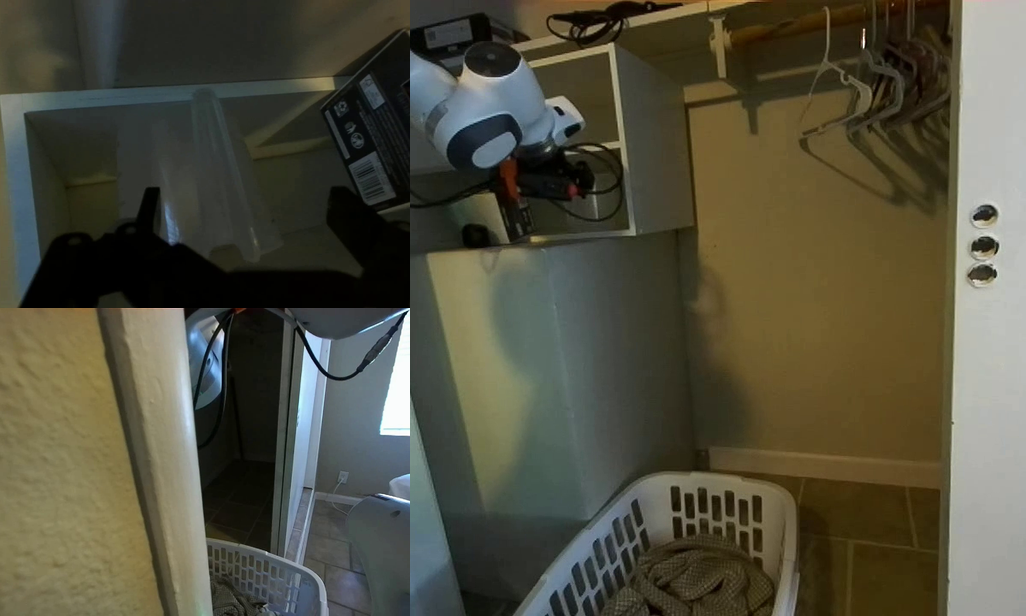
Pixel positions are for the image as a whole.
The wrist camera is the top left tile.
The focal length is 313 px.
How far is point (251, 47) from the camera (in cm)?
20.3
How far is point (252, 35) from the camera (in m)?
0.19
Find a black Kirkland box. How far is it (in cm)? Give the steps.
Location: (395, 115)
Endpoints: (389, 41), (389, 207)
Apparent size = 207 − 41 = 166 px
True size ≈ 12.8 cm
Depth = focal length × true size / apparent size = 313 × 12.8 / 166 = 24.1 cm
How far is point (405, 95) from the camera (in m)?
0.22
